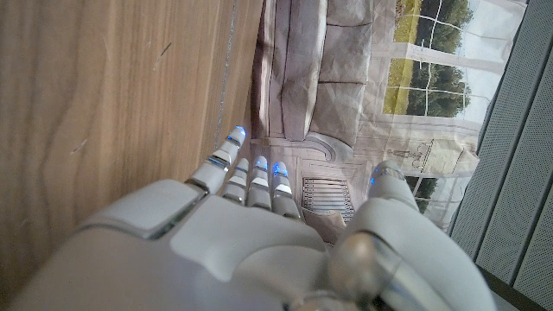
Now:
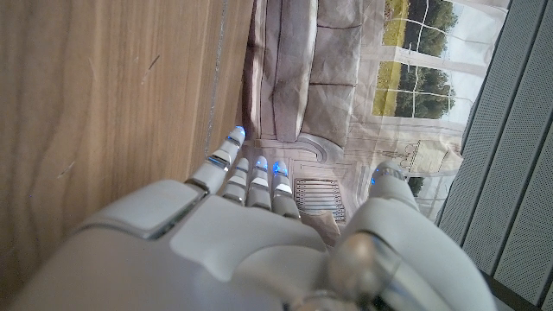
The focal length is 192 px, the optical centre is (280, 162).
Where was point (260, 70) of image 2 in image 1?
[269, 69]
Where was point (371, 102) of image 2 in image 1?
[382, 100]
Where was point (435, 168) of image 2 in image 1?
[450, 169]
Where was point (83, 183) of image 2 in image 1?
[94, 163]
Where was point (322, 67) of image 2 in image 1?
[332, 65]
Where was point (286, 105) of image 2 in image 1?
[294, 104]
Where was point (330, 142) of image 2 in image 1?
[339, 141]
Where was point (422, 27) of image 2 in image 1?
[436, 23]
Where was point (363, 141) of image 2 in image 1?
[373, 140]
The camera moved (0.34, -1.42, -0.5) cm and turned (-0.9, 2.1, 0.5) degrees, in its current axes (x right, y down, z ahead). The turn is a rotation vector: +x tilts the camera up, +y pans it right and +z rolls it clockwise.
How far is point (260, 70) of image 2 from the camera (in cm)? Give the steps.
In image 1: (269, 69)
Lens distortion: small, but non-square pixels can throw off triangulation
Depth ≈ 63.4 cm
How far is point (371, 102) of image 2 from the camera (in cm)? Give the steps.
In image 1: (382, 100)
Lens distortion: small
Without the rotation = (382, 100) rotated by (0.9, -2.1, -0.5) degrees = (373, 97)
Shift in y = 97 - 102 = -5 px, too small to triangulate
Depth ≈ 61.3 cm
